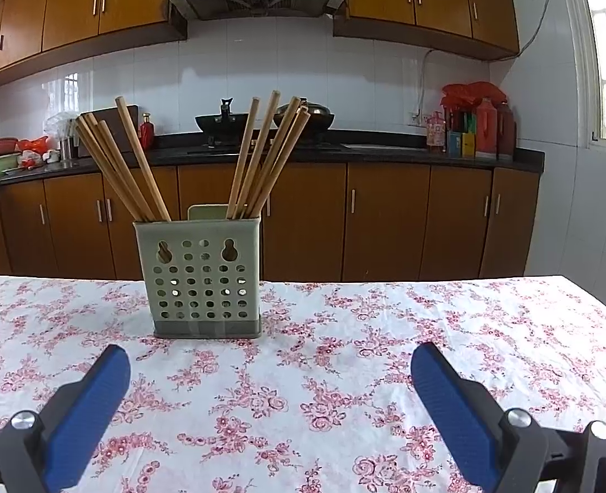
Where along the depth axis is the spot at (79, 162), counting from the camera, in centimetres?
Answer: 152
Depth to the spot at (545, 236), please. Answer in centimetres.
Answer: 156
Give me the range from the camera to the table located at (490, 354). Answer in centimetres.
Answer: 35
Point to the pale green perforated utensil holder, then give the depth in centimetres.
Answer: (201, 275), 35 cm
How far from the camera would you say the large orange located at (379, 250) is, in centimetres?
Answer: Not found
